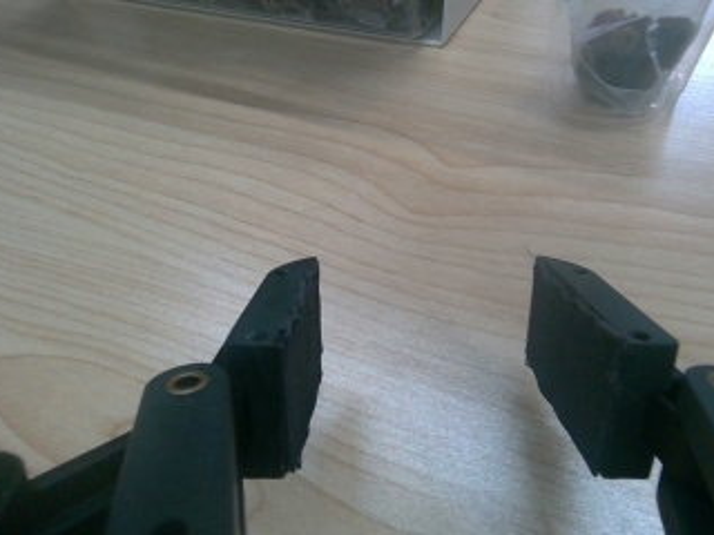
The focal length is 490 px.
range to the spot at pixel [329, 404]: 12.2 centimeters
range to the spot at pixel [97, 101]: 22.9 centimeters
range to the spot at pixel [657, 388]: 6.5 centimeters
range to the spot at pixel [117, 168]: 19.4 centimeters
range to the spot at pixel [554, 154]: 16.4 centimeters
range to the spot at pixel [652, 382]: 6.5 centimeters
